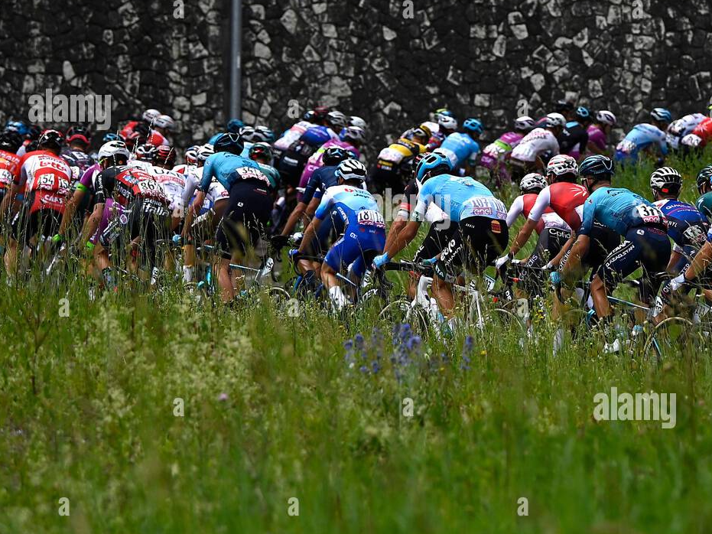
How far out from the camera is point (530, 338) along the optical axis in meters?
8.97

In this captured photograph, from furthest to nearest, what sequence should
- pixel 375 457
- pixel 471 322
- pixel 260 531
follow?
pixel 471 322, pixel 375 457, pixel 260 531

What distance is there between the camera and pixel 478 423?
665 cm

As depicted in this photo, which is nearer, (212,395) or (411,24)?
(212,395)

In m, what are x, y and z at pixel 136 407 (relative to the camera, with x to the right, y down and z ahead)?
(-1.22, 0.78, 7.08)

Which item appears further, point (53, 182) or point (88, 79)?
point (88, 79)

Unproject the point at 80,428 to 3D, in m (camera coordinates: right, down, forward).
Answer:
(-1.47, 0.86, 6.84)

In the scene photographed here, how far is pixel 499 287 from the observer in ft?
43.1

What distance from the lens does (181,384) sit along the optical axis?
719cm

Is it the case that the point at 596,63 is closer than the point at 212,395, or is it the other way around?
the point at 212,395

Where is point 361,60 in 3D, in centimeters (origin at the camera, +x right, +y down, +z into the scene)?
(11, -441, 2687)

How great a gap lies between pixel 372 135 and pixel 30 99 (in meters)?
7.01

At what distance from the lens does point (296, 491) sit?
5.68 m

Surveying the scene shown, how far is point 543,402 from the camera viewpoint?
726 cm

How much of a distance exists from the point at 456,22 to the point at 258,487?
22338mm

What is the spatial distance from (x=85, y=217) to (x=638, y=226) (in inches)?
269

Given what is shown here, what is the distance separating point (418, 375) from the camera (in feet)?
24.4

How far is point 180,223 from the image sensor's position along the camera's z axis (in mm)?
15165

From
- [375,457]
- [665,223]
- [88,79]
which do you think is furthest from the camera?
[88,79]

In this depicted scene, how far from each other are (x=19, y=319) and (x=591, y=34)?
20.8m

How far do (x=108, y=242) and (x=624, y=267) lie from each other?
222 inches

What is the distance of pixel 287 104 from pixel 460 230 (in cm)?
1481

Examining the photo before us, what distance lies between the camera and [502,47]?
89.2ft
